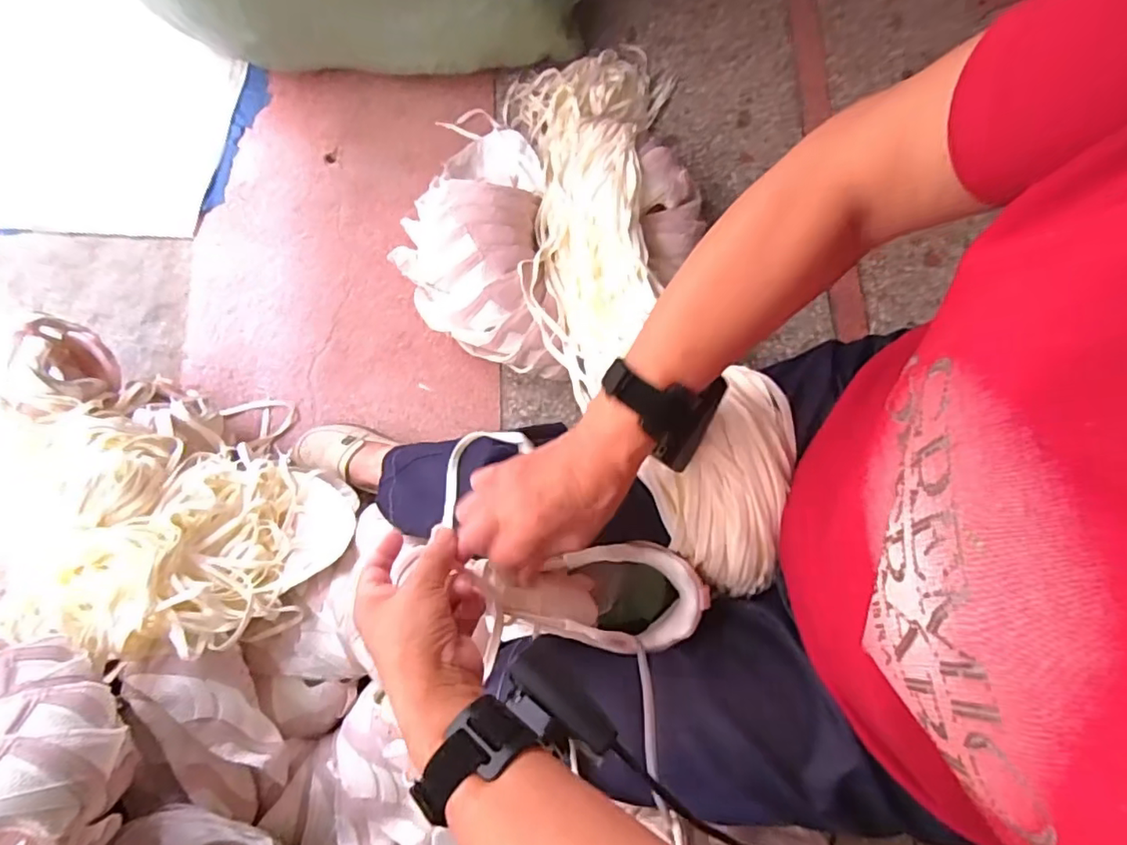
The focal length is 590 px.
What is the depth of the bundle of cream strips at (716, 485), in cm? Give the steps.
Edges: (731, 365), (732, 597)
Actual span ≈ 17.4 cm
Span in the image = √((732 − 731)² + (597 − 365)²) = 232 px
Distance = focal length × actual span / span in the image = 590 × 17.4 / 232 = 44.2 cm
